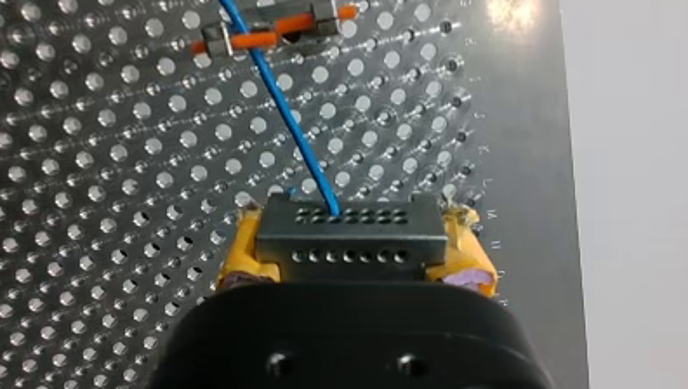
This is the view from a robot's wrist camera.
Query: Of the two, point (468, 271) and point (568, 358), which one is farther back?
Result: point (568, 358)
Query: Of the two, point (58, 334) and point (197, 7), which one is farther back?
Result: point (58, 334)
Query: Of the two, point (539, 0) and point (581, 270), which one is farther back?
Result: point (581, 270)
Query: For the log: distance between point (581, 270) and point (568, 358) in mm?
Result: 67 millimeters
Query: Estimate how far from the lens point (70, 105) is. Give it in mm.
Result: 293 millimeters
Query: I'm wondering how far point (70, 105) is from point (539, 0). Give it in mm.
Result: 269 millimeters
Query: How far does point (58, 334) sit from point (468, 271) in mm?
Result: 303 millimeters
